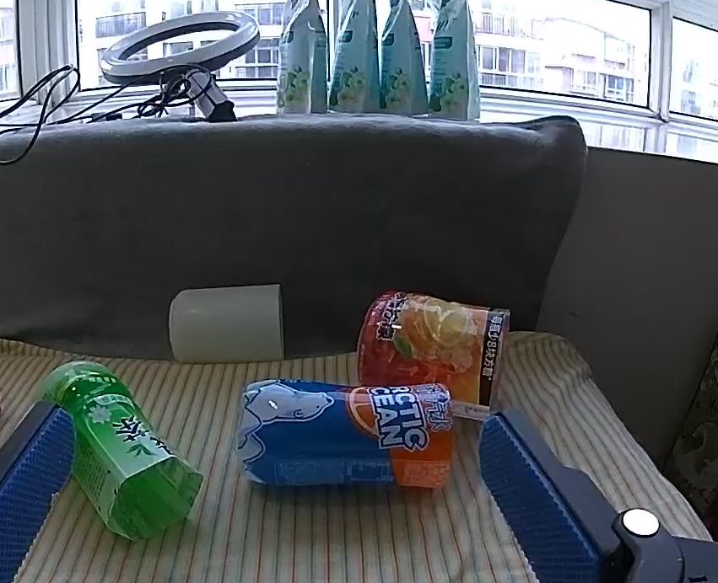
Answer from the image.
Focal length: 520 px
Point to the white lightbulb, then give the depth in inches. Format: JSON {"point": null, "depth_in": null}
Please tell me the depth of the red cup as seen from the camera. I need it in inches. Roughly is fine. Format: JSON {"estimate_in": 13}
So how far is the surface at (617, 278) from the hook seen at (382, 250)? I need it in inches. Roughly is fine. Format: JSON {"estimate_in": null}
